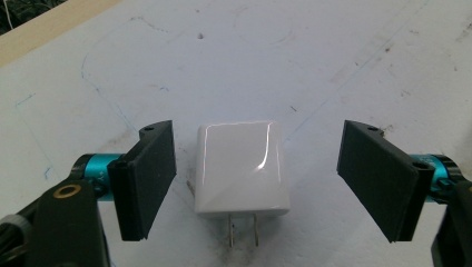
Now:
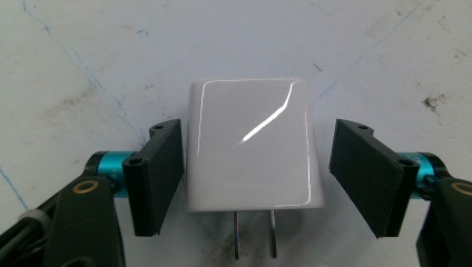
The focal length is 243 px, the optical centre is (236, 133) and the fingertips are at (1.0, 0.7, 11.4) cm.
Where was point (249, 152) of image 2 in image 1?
[238, 173]
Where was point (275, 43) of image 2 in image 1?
[261, 92]
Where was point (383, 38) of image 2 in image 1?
[344, 83]
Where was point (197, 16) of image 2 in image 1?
[203, 74]
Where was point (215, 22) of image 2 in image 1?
[216, 79]
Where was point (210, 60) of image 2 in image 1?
[213, 108]
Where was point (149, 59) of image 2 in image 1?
[169, 108]
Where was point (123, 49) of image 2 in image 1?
[150, 102]
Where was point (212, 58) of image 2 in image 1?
[214, 106]
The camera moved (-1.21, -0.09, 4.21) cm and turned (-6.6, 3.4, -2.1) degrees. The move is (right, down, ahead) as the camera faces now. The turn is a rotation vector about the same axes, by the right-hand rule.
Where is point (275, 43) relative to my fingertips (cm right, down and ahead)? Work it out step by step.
In image 1: (261, 92)
Lens distortion: small
Without the rotation = (261, 92) rotated by (6.6, -3.4, 2.1) degrees = (249, 63)
Shift in x = 249 - 275 = -26 px
Pixels from centre = 249 - 236 = 13 px
Depth = (focal length * move right - pixels from centre * move ahead) / shift = (243 * (-1.21) - 13 * 4.21) / (-26) = (-294.03 - 54.73) / (-26) = -348.76 / (-26) = 13.4 cm
Right of the camera = (x - centre x) * depth / focal length = (275 - 236) * 13.4 / 243 = 2.2 cm
Down from the camera = (y - centre y) * depth / focal length = (43 - 133) * 13.4 / 243 = -5.0 cm
From the fingertips = (right, down, depth) - fingertips = (2.2, -5.0, 13.4) - (1.0, 0.7, 11.4) = (1.2, -5.7, 2.0) cm
Between the fingers? no
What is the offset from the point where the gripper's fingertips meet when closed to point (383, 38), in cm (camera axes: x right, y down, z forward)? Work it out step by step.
In image 1: (344, 83)
Lens distortion: small
Without the rotation = (344, 83) rotated by (6.6, -3.4, 2.1) degrees = (332, 58)
Shift in x = 332 - 383 = -51 px
Pixels from centre = 332 - 236 = 96 px
Depth = (focal length * move right - pixels from centre * move ahead) / shift = (243 * (-1.21) - 96 * 4.21) / (-51) = (-294.03 - 404.16) / (-51) = -698.19 / (-51) = 13.7 cm
Right of the camera = (x - centre x) * depth / focal length = (383 - 236) * 13.7 / 243 = 8.3 cm
Down from the camera = (y - centre y) * depth / focal length = (38 - 133) * 13.7 / 243 = -5.4 cm
From the fingertips = (right, down, depth) - fingertips = (8.3, -5.4, 13.7) - (1.0, 0.7, 11.4) = (7.3, -6.1, 2.3) cm
Between the fingers? no
